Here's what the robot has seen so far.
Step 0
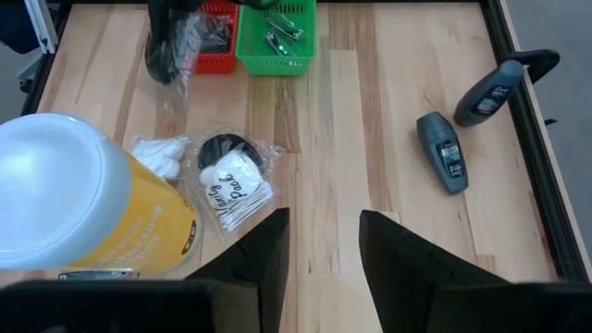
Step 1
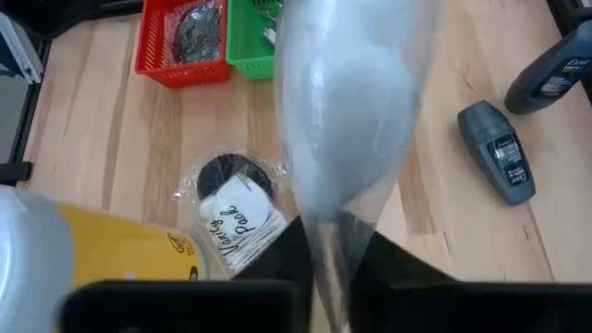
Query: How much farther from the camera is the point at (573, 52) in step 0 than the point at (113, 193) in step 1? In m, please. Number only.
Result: 1.190
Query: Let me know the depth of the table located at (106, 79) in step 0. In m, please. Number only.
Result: 0.475
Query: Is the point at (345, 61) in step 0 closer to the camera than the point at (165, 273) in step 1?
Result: No
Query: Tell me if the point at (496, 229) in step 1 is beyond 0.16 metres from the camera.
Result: Yes
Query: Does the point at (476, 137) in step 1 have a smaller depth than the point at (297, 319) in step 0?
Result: Yes
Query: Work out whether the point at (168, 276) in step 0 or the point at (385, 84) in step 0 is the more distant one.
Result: point at (385, 84) in step 0
